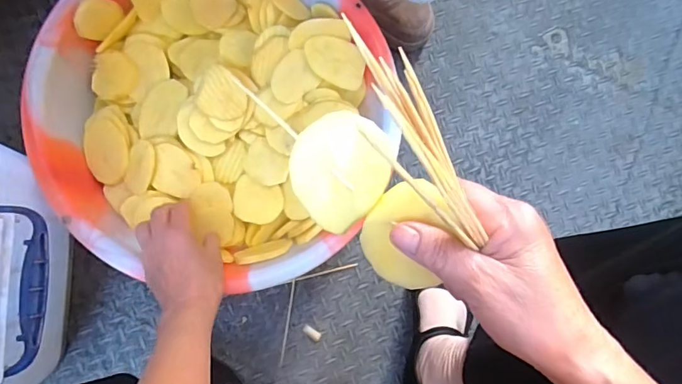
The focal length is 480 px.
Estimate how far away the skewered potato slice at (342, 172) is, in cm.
28.8
